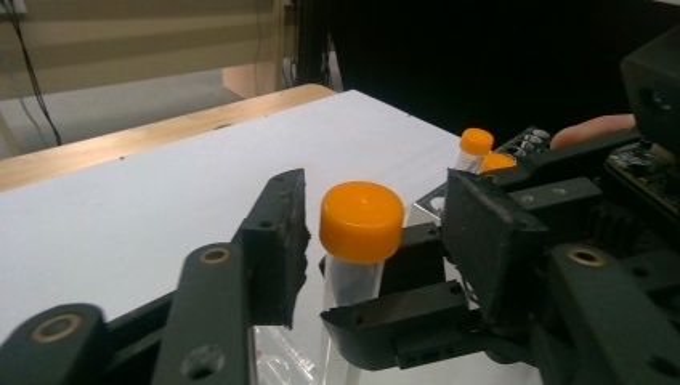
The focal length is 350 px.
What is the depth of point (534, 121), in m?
0.98
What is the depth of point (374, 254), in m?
0.09
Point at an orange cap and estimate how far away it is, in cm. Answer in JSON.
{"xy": [361, 220], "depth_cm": 8.5}
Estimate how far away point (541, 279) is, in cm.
6.8
